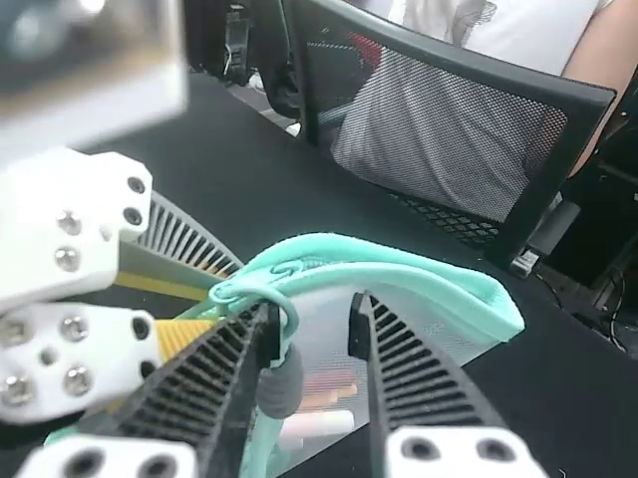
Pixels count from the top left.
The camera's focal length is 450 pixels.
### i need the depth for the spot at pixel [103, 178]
~0.128 metres

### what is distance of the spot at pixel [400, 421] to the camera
~0.084 metres

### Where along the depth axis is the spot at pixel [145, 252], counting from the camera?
~0.138 metres

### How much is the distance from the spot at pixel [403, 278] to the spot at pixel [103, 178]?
~0.102 metres

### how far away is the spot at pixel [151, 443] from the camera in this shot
~0.074 metres

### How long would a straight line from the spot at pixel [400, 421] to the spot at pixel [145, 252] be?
~0.091 metres

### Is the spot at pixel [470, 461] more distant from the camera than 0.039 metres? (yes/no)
yes

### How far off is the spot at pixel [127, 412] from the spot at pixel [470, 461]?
~0.059 metres

